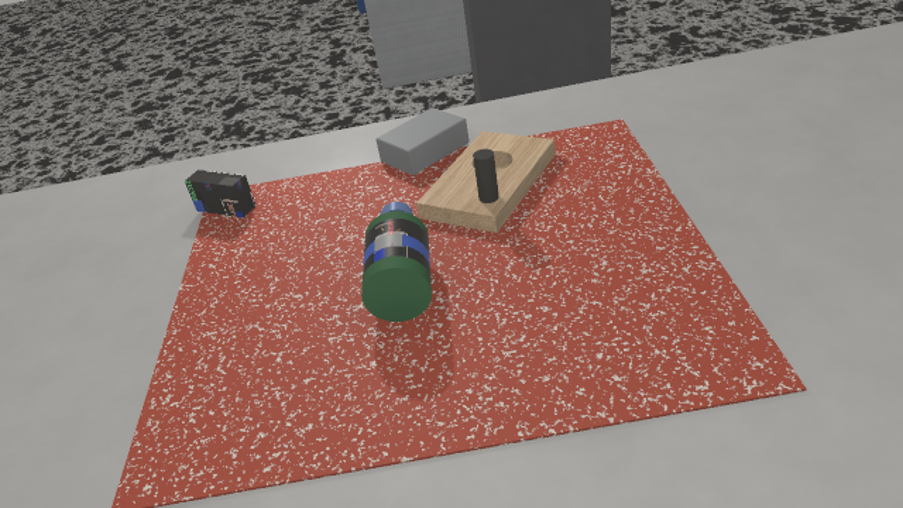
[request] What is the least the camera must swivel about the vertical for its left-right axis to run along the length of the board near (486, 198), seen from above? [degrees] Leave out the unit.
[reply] 62
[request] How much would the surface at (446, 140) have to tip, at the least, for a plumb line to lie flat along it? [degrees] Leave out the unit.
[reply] 1
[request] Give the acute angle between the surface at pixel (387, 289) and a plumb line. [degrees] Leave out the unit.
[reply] 0
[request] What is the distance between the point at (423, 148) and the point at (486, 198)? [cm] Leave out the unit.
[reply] 13
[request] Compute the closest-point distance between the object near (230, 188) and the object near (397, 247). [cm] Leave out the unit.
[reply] 17
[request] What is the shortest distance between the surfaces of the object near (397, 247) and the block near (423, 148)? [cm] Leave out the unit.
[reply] 11
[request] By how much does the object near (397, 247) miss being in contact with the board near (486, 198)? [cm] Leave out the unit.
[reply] 3
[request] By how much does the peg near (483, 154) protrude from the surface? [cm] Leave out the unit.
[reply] 5
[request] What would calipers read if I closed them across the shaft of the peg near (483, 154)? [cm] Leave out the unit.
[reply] 2
